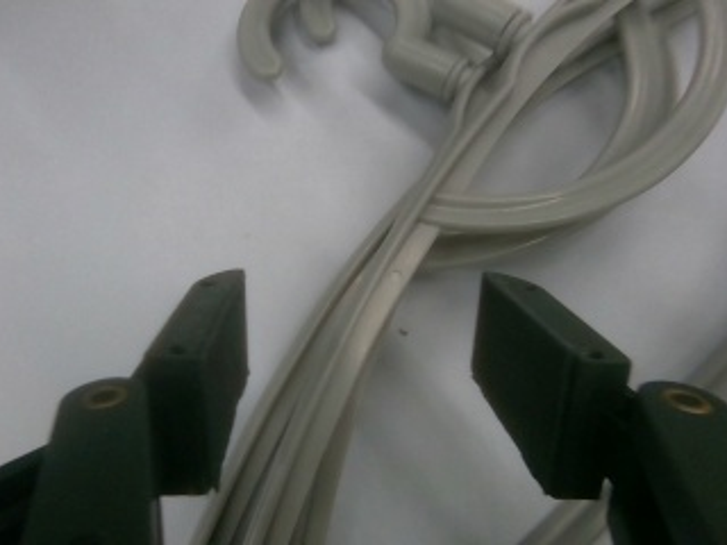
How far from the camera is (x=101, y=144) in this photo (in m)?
0.162

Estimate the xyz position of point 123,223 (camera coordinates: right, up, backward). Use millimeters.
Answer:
(-78, 16, -153)

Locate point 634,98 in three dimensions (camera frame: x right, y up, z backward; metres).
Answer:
(0.089, 0.057, -0.170)

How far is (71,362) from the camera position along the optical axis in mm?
138

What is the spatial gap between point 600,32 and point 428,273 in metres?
0.106

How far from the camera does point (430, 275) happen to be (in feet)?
0.496

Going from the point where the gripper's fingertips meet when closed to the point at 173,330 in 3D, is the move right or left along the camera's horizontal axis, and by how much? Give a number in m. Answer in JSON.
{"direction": "left", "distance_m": 0.028}

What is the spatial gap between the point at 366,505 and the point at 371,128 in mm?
116

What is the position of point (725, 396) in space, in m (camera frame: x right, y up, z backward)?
(0.093, -0.032, -0.136)

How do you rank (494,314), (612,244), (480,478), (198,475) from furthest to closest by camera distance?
(612,244)
(480,478)
(494,314)
(198,475)

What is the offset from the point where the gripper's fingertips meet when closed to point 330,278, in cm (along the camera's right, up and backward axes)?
(-0.8, 0.5, -3.7)

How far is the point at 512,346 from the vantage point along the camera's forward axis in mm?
88

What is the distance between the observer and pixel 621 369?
7.2 cm

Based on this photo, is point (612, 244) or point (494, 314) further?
point (612, 244)

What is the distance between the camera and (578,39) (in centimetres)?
16.9

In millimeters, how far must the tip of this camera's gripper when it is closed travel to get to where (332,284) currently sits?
34

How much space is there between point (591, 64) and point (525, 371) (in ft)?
0.450

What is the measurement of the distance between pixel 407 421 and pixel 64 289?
0.111 metres

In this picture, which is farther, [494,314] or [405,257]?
[405,257]

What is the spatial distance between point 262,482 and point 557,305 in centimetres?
8.3

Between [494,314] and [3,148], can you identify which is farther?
[3,148]

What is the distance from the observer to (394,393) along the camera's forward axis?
140 mm

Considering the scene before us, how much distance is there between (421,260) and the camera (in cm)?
14.5

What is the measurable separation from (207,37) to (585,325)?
165 mm

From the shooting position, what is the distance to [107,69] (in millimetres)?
173

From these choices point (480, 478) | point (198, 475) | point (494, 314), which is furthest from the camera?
point (480, 478)

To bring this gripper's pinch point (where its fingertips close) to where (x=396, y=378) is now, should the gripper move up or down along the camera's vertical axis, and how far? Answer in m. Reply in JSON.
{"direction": "down", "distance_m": 0.023}
